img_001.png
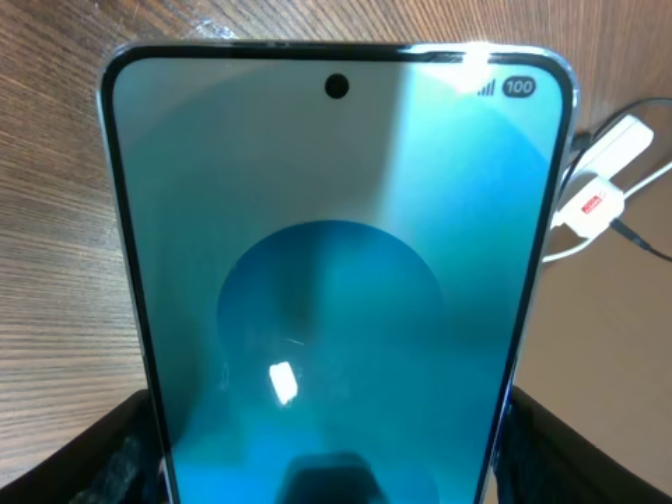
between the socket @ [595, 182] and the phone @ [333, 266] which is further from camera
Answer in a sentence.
Comparing the phone @ [333, 266] and the socket @ [595, 182], the more distant object is the socket.
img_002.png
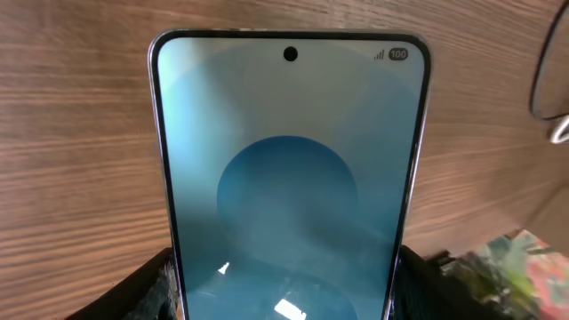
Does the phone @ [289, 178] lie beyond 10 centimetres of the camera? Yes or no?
No
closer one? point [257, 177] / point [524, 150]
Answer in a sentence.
Of point [257, 177] and point [524, 150], the lower depth value goes to point [257, 177].
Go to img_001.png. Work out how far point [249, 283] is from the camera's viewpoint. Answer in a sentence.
The z-distance from the camera to point [249, 283] is 7.8 centimetres.
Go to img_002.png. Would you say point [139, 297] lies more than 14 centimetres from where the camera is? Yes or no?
No
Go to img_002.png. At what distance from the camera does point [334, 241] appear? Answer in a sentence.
In camera coordinates, point [334, 241] has a depth of 8.8 centimetres.
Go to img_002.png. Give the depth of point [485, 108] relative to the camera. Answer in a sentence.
The distance between the lens and point [485, 108] is 24.5 centimetres.
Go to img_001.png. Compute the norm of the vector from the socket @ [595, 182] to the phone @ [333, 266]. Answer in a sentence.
The 3D distance between the socket @ [595, 182] and the phone @ [333, 266] comes to 39.2 centimetres.
